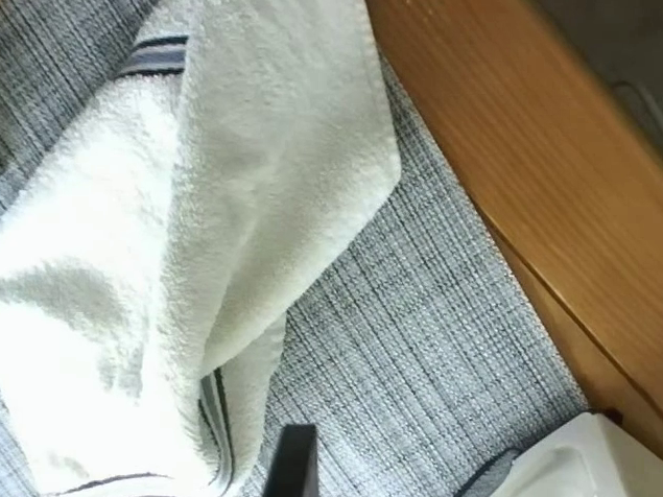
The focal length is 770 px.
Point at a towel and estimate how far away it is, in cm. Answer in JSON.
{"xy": [183, 243], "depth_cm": 33.2}
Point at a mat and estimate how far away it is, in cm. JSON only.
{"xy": [428, 316], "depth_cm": 39.9}
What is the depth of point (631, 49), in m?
0.968
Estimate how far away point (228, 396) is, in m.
0.367
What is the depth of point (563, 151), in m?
0.375
